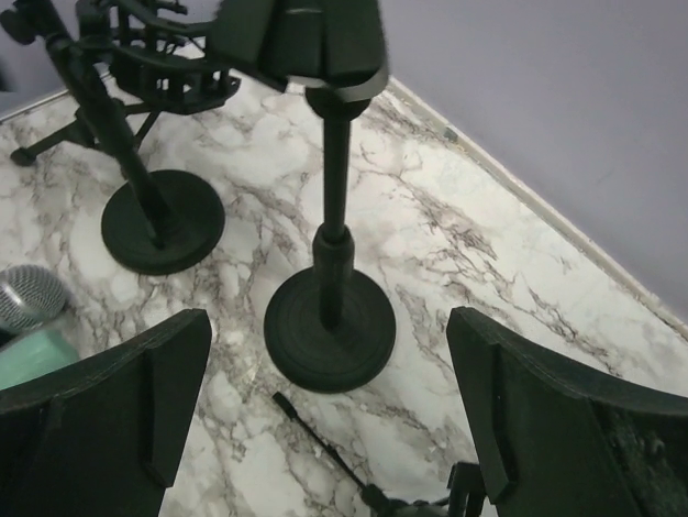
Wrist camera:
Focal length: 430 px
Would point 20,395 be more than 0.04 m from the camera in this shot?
Yes
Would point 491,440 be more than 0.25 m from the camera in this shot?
No
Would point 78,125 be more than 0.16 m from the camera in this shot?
Yes
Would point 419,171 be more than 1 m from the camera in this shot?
No
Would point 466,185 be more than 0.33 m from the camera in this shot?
Yes
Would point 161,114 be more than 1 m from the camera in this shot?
No
